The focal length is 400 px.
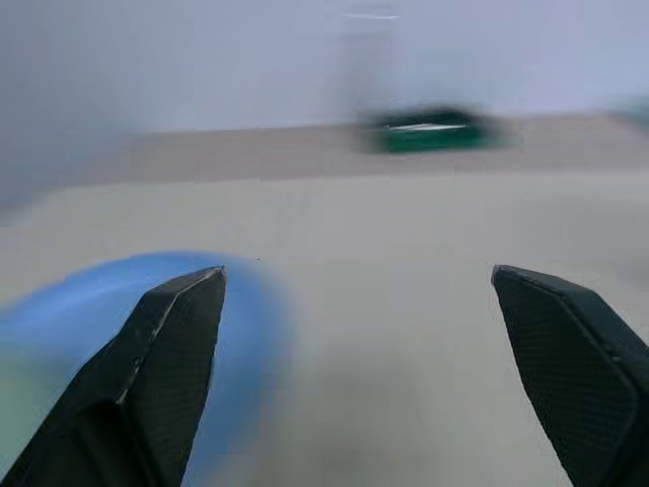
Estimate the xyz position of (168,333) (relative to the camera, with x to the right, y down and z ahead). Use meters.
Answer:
(-0.027, 0.015, 0.068)

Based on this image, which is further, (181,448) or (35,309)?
(35,309)

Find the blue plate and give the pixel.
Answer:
(122, 294)

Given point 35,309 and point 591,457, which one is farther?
point 35,309

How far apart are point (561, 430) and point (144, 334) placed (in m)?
0.076

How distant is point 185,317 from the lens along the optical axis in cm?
7.5

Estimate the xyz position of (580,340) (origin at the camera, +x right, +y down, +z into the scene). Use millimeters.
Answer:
(43, 16, 67)

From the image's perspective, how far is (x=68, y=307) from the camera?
0.260m

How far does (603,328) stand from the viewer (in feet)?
0.216

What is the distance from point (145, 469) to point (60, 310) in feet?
0.797

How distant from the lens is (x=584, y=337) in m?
0.066

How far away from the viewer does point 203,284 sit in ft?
0.284

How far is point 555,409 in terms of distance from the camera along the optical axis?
0.075 metres

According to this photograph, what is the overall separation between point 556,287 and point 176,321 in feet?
0.236

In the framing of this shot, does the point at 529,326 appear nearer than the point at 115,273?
Yes

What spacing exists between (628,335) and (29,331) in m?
0.290

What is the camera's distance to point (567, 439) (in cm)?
7.1

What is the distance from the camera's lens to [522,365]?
0.286ft
